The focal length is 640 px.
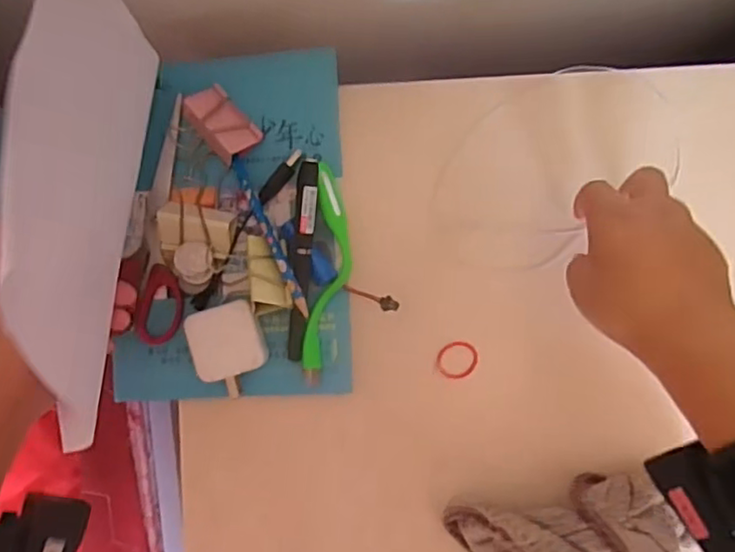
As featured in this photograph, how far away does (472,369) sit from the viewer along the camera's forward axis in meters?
0.467

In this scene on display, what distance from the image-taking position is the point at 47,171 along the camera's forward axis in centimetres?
28.9

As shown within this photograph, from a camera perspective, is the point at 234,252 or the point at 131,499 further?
the point at 131,499

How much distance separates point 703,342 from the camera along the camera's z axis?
324 millimetres

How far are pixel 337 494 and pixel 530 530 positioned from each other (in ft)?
0.461

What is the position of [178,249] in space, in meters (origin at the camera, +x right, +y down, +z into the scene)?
(-0.131, -0.018, 0.435)

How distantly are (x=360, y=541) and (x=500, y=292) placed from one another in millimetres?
210

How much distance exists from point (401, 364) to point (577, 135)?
0.205 meters

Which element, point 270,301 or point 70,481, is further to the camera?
point 70,481

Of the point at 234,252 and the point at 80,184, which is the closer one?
the point at 80,184

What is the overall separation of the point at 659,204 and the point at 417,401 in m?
0.211

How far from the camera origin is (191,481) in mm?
463

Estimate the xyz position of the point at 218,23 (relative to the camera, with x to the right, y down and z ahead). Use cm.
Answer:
(-13.4, -22.7, 56.7)

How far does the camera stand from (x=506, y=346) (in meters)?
0.471

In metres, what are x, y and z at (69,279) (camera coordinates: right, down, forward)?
(-0.155, 0.002, 0.323)

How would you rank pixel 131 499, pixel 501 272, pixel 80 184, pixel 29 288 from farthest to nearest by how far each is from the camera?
pixel 131 499, pixel 501 272, pixel 80 184, pixel 29 288

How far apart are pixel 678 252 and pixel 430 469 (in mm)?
229

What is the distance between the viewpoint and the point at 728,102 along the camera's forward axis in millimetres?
451

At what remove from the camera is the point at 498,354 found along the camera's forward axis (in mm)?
472

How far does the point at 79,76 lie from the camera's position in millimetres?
319

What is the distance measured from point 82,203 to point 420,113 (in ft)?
0.807

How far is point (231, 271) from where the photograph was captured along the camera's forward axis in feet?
1.458

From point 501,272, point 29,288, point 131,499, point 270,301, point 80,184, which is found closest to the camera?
point 29,288
